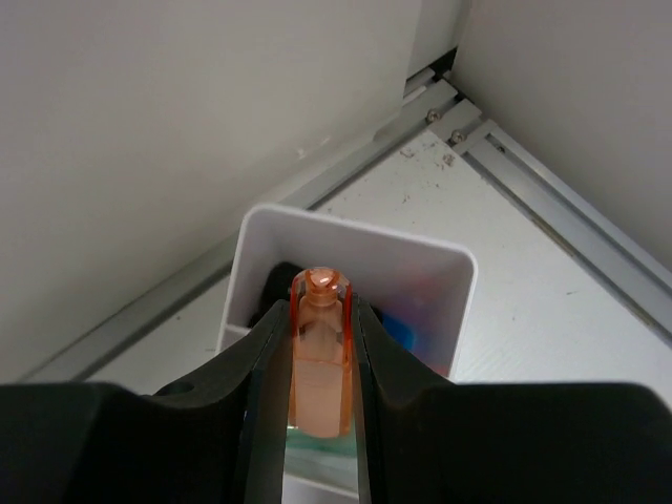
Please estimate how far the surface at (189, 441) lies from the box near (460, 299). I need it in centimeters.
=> 13.9 centimeters
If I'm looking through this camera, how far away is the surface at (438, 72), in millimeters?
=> 392 millimeters
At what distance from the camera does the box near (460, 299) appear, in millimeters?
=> 170 millimeters
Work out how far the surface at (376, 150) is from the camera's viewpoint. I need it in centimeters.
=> 35.1 centimeters
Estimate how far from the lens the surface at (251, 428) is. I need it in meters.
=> 0.075 meters
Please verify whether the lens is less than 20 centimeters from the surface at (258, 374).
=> Yes
